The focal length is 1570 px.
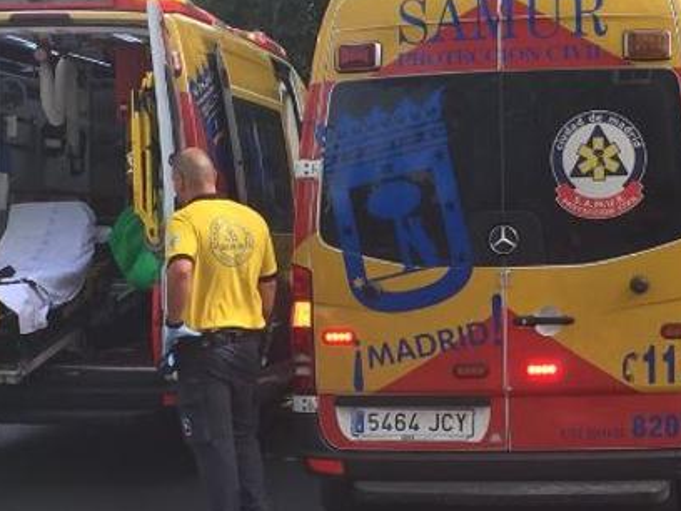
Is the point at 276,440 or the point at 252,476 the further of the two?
the point at 276,440

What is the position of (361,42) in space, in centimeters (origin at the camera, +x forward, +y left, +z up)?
(659, -9, 90)

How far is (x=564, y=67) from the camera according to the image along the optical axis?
255 inches

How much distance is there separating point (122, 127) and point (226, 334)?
12.8 ft

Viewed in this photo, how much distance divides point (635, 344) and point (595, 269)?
34 cm

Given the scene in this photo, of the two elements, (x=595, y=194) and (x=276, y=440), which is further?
(x=276, y=440)

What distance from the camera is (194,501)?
8.19 metres

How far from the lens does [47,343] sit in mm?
8642

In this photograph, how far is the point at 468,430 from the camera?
21.3 ft

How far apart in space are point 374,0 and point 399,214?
929 mm

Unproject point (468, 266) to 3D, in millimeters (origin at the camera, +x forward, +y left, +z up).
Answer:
(6488, -525, -42)

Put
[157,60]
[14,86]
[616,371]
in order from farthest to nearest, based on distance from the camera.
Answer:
[14,86]
[157,60]
[616,371]

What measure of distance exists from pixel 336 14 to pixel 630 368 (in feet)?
6.29

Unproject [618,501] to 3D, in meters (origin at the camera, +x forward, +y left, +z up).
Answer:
(6.49, -1.13, -1.00)

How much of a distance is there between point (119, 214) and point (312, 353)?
3.21 meters

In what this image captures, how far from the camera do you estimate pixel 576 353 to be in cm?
642

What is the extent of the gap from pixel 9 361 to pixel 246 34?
303 cm

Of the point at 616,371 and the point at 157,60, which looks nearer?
the point at 616,371

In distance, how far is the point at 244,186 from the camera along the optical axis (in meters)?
9.03

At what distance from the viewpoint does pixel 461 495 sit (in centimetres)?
653

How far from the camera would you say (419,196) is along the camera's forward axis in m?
6.53

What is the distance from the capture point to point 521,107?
6.51m

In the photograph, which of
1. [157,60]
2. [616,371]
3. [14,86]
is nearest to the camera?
[616,371]
